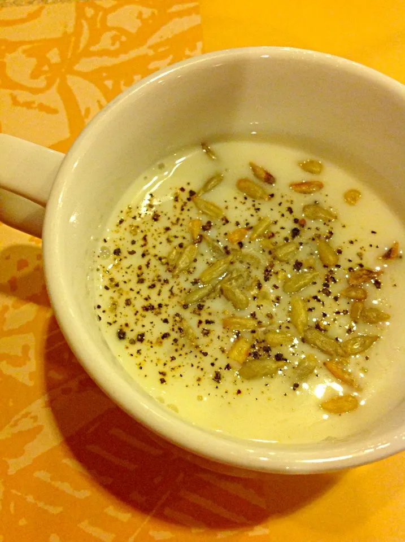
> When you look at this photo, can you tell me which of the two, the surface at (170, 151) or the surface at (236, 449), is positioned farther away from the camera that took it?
the surface at (170, 151)
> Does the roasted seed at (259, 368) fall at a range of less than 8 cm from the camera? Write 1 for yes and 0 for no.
0
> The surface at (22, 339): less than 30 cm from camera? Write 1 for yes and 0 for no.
1
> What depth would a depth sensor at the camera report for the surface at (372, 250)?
around 20.1 cm
